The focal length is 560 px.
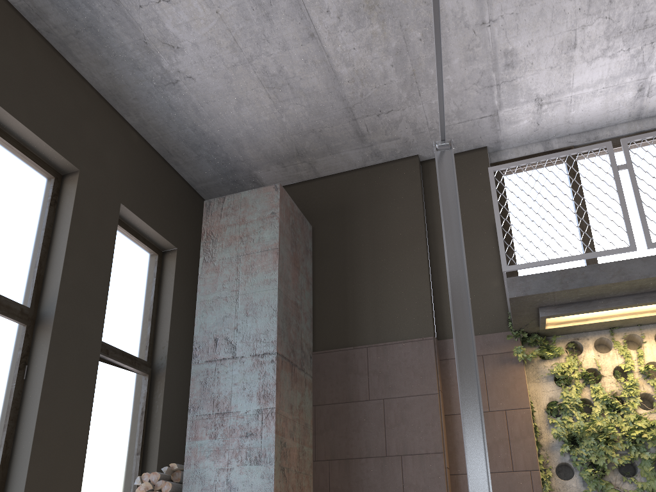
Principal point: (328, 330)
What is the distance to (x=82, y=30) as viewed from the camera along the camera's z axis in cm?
430

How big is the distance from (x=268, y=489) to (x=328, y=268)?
7.72ft

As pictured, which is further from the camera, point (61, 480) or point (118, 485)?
point (118, 485)

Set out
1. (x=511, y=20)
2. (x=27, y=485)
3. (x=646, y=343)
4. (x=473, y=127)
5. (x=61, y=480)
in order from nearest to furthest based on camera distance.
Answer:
(x=27, y=485) → (x=61, y=480) → (x=511, y=20) → (x=646, y=343) → (x=473, y=127)

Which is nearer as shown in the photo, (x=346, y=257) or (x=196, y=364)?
(x=196, y=364)

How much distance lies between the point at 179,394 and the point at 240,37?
3178 millimetres

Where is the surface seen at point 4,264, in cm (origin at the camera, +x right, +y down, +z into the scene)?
(-228, -46, 397)

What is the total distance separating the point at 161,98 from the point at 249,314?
2.08 metres

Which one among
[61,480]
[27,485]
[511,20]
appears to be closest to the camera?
[27,485]

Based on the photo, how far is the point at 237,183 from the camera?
6146mm

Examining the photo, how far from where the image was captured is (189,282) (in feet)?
19.2

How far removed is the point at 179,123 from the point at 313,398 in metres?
2.86

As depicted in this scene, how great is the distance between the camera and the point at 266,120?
5246mm

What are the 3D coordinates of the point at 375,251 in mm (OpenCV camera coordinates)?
(469, -778, 5516)

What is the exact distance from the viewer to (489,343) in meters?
4.94

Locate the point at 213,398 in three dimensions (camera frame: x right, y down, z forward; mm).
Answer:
(-942, 562, 4630)

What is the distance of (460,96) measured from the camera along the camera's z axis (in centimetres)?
499

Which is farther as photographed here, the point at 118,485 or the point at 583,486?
the point at 118,485

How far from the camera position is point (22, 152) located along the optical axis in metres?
4.22

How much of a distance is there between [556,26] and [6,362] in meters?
4.76

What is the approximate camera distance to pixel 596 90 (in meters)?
4.95

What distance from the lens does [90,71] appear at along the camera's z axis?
4673 mm

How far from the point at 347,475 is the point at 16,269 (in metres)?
3.05
